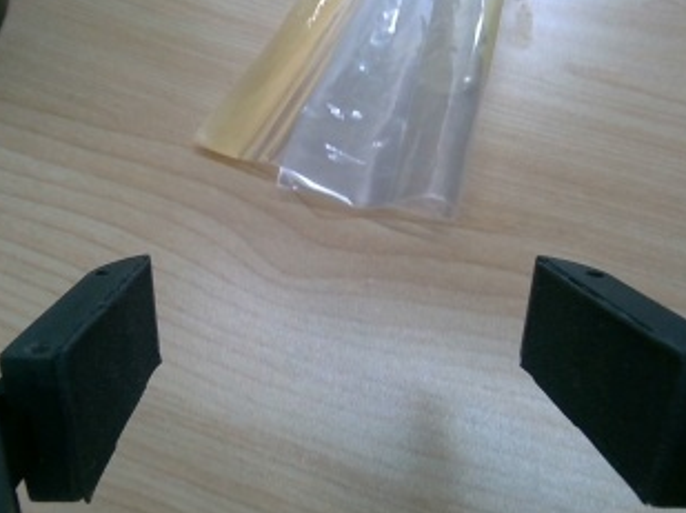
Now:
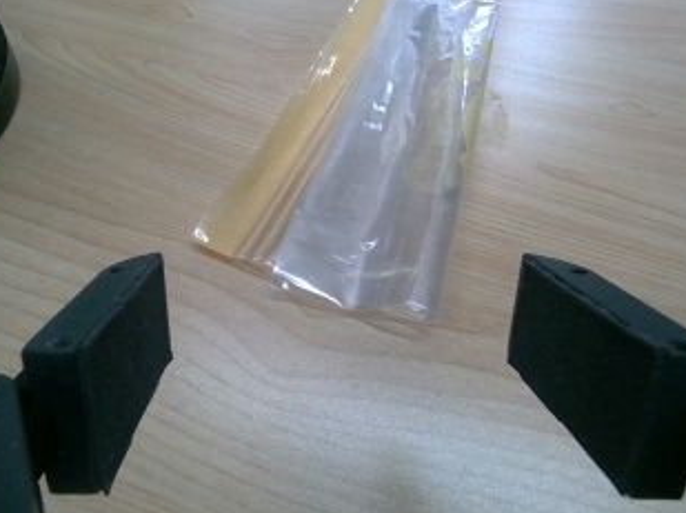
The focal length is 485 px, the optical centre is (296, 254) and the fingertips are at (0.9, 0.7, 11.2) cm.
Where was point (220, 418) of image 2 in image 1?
[229, 317]
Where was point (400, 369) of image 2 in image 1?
[417, 267]
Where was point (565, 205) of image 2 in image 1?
[593, 105]
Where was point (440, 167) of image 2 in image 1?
[458, 67]
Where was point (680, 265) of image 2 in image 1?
out of view
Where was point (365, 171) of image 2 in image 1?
[377, 73]
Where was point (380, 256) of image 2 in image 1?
[393, 155]
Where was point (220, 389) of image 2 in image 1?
[228, 289]
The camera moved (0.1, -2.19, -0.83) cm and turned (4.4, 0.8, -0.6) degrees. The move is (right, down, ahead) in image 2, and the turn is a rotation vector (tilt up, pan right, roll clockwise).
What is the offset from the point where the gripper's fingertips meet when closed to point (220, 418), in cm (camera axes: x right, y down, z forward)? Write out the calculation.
Same point in image 1: (229, 317)
Lens distortion: small
With the camera's turn undone = (229, 317) rotated by (-4.4, -0.8, 0.6) degrees = (220, 355)
Parallax in y = 355 - 418 = -63 px
Pixels from centre = 355 - 254 = 101 px
Depth = (focal length * move down - pixels from centre * move ahead) / parallax = (485 * (-2.19) - 101 * (-0.83)) / (-63) = (-1062.15 - (-83.83)) / (-63) = -978.32 / (-63) = 15.5 cm
Right of the camera = (x - centre x) * depth / focal length = (220 - 296) * 15.5 / 485 = -2.4 cm
Down from the camera = (y - centre y) * depth / focal length = (418 - 254) * 15.5 / 485 = 5.2 cm
From the fingertips = (right, down, depth) - fingertips = (-2.4, 5.2, 15.5) - (0.9, 0.7, 11.2) = (-3.3, 4.5, 4.3) cm
If I closed now, would that point be between the fingertips? no
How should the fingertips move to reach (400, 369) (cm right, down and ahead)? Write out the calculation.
Same point in image 1: (417, 267)
Lens distortion: small
With the camera's turn undone = (417, 267) rotated by (-4.4, -0.8, 0.6) degrees = (410, 306)
Parallax in y = 306 - 369 = -63 px
Pixels from centre = 306 - 254 = 52 px
Depth = (focal length * move down - pixels from centre * move ahead) / parallax = (485 * (-2.19) - 52 * (-0.83)) / (-63) = (-1062.15 - (-43.16)) / (-63) = -1018.99 / (-63) = 16.2 cm
Right of the camera = (x - centre x) * depth / focal length = (400 - 296) * 16.2 / 485 = 3.5 cm
Down from the camera = (y - centre y) * depth / focal length = (369 - 254) * 16.2 / 485 = 3.8 cm
From the fingertips = (right, down, depth) - fingertips = (3.5, 3.8, 16.2) - (0.9, 0.7, 11.2) = (2.6, 3.1, 5.0) cm
If I closed now, would that point be between the fingertips? no
